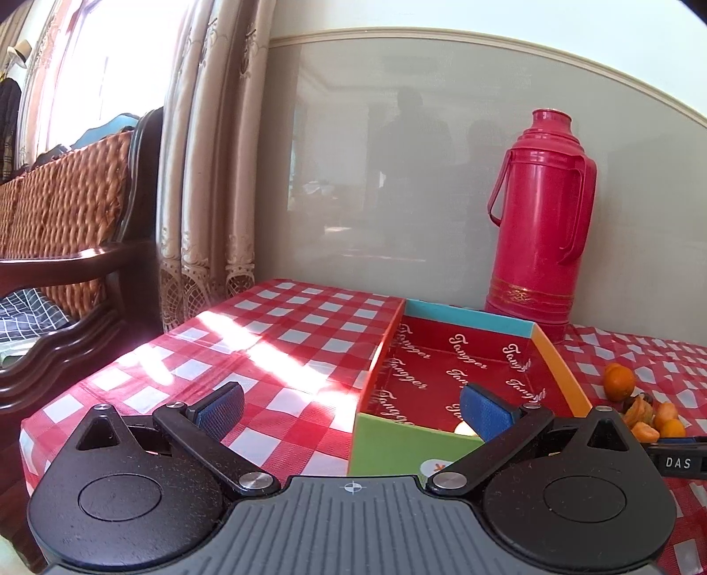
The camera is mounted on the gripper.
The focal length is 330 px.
[request] For this image, determine the depth of pixel [368, 136].
[a] 0.581 m [b] 0.969 m [c] 1.616 m [d] 0.348 m
[reply] a
[request] If you measured straight from pixel [223, 410] to pixel [503, 363] with a ruler, what would you get?
[a] 0.838 m [b] 0.350 m [c] 0.541 m
[reply] b
[request] Of pixel [503, 363] and pixel [117, 128], which lies nearer to the camera?
[a] pixel [503, 363] [b] pixel [117, 128]
[reply] a
